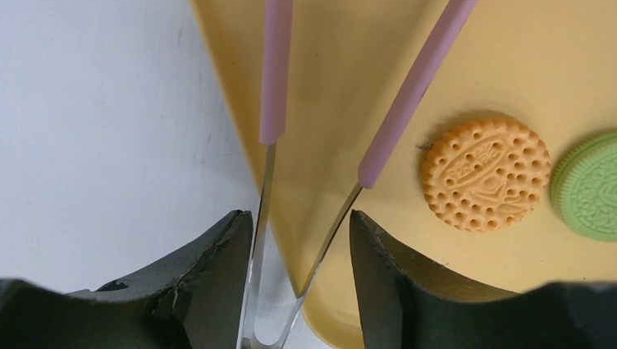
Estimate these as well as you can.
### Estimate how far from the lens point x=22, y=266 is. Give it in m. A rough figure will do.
0.22

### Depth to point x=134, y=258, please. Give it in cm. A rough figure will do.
20

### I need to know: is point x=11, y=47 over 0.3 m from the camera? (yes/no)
No.

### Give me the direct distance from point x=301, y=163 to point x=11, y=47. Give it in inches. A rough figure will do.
6

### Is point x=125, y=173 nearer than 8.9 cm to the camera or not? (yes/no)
No.

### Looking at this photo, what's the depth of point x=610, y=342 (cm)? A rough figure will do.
3

